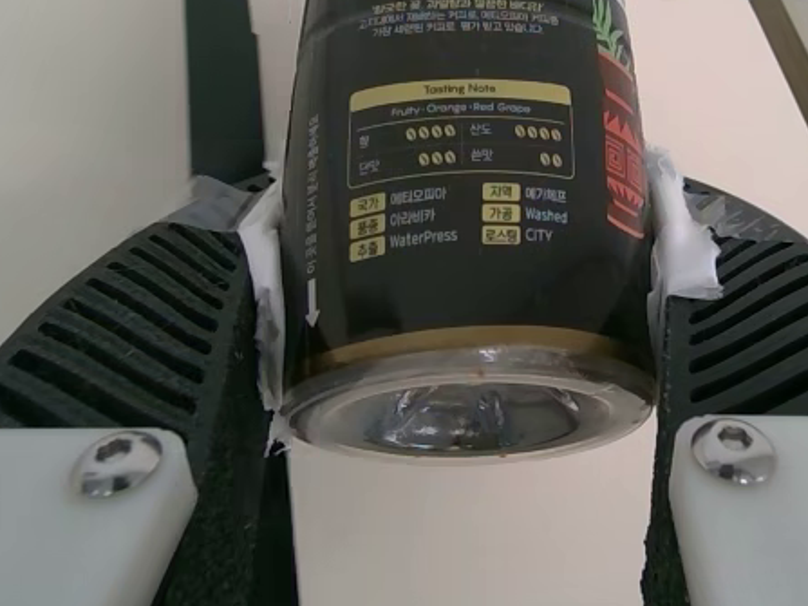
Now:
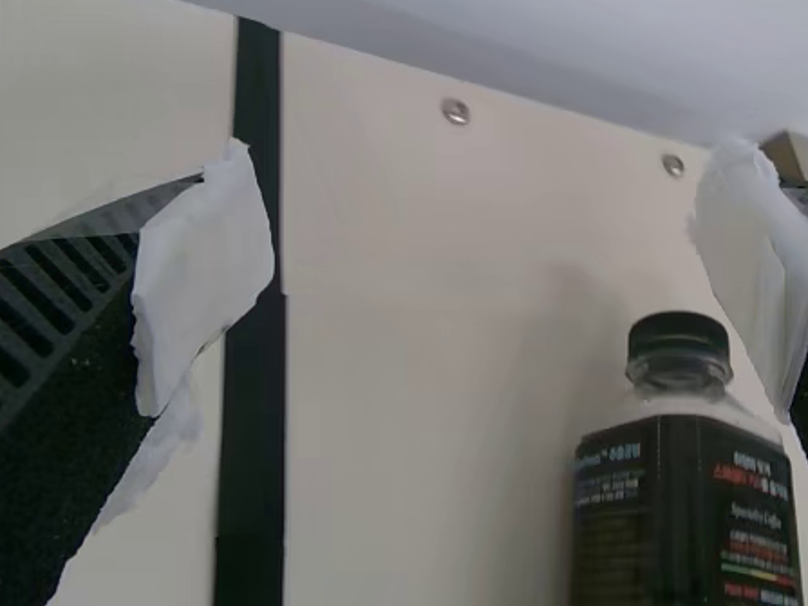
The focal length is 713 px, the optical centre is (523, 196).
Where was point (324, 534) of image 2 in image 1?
hidden
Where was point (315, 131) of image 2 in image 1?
out of view
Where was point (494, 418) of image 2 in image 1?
hidden
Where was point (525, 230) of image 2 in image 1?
hidden
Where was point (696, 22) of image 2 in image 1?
out of view
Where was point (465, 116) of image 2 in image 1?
out of view
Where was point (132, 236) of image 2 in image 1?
on the gripper
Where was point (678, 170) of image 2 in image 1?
out of view
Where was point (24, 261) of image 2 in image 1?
on the gripper
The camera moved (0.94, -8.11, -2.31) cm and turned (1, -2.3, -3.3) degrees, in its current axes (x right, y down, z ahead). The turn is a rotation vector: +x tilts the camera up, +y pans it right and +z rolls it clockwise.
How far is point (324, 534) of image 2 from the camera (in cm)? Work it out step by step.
Match in image 1: hidden, so can't triangulate
Estimated depth ≈ 20.6 cm
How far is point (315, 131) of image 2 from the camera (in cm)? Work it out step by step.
Match in image 1: out of view, so can't triangulate
Estimated depth ≈ 27.0 cm
